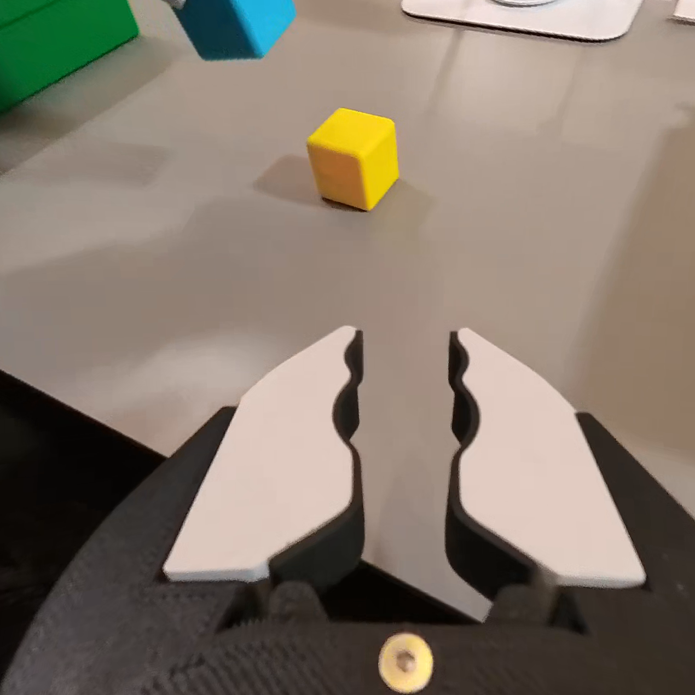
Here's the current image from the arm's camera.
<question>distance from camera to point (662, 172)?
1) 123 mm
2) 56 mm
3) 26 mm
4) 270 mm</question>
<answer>4) 270 mm</answer>
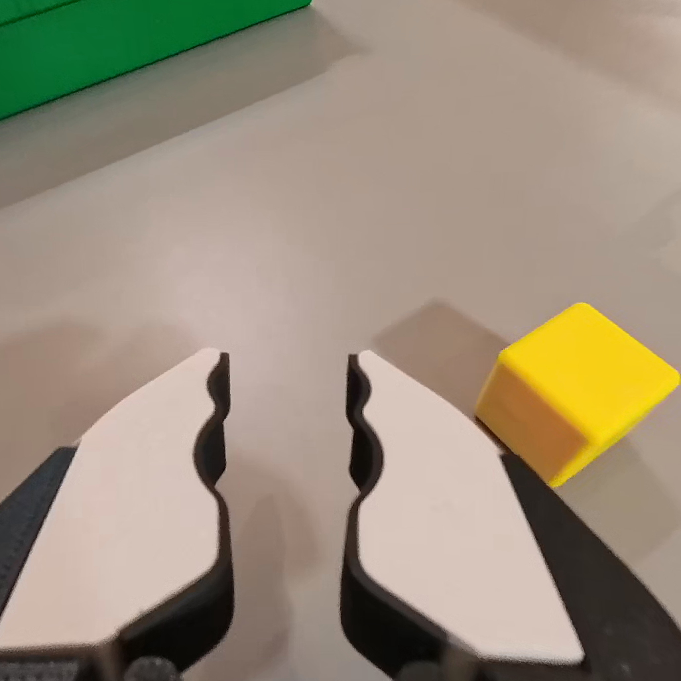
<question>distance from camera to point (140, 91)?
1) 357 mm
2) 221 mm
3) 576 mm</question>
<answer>1) 357 mm</answer>
